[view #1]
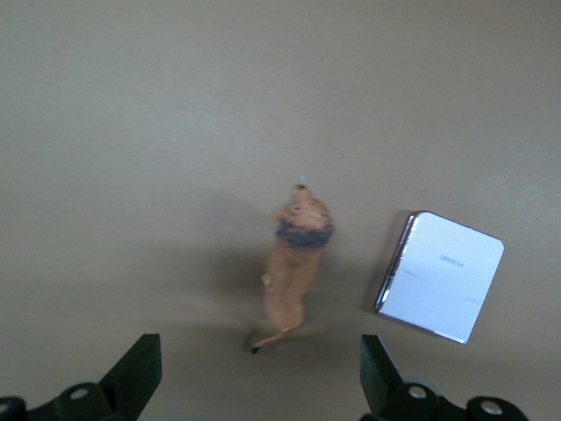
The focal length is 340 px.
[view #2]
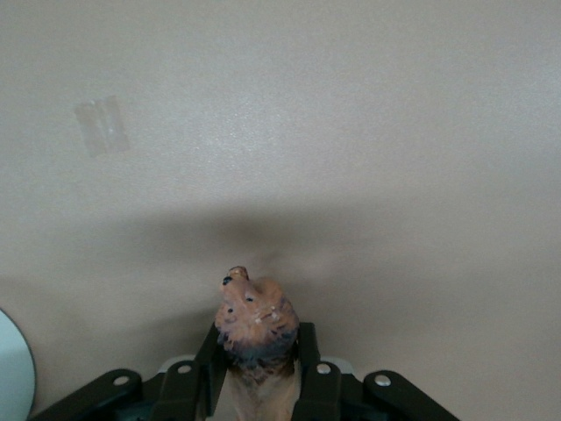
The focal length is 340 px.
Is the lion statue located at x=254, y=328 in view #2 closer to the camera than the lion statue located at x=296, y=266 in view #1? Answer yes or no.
Yes
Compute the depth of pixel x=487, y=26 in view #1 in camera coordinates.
10.3 inches
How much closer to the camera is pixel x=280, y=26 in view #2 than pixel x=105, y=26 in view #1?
2.0 inches
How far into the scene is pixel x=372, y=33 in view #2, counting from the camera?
7.5 inches
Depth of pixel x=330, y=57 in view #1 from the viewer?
9.9 inches
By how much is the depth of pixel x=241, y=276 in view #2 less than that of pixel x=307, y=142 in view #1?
4.2 inches
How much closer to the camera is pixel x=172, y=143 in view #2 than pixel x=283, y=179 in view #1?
2.7 inches
